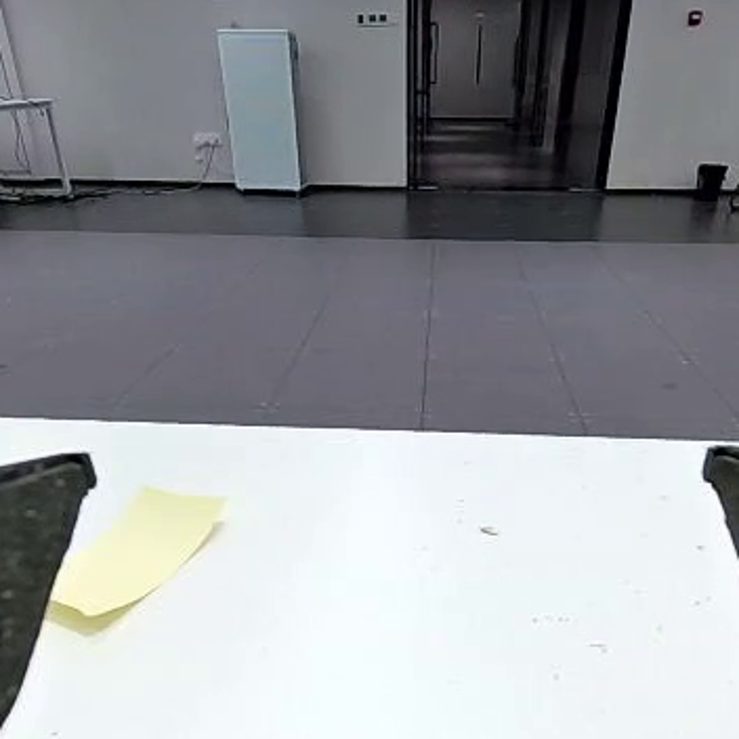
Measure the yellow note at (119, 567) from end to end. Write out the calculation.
Physical span ≈ 8.1 cm
Edge pixels: (63, 619), (198, 496)
Span in pixels = sqrt((198 - 63)^2 + (619 - 496)^2) = 183 px
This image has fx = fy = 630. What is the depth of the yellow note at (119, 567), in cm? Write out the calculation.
Depth = focal length * physical span / span in pixels = 630 * 8.1 / 183 = 27.9 cm
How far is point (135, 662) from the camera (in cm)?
24.4
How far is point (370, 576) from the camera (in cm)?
29.0
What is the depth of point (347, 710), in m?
0.23
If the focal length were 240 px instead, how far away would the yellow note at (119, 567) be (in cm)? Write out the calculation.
Depth = focal length * physical span / span in pixels = 240 * 8.1 / 183 = 10.6 cm
